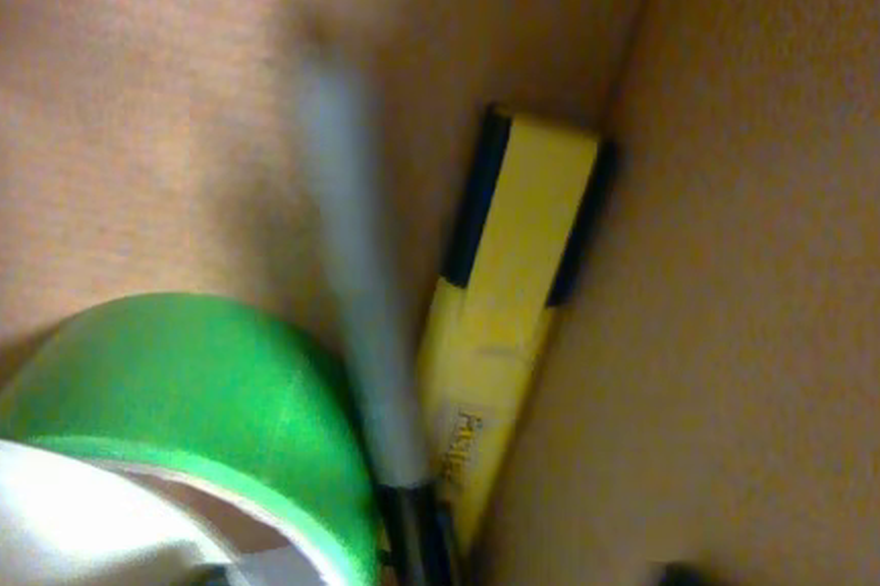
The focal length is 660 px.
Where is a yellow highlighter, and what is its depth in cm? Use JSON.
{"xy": [542, 161], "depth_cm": 11.4}
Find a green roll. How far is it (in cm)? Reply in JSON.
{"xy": [176, 389], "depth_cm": 11.0}
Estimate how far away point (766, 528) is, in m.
0.071
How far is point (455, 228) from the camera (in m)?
0.138
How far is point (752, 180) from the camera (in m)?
0.079
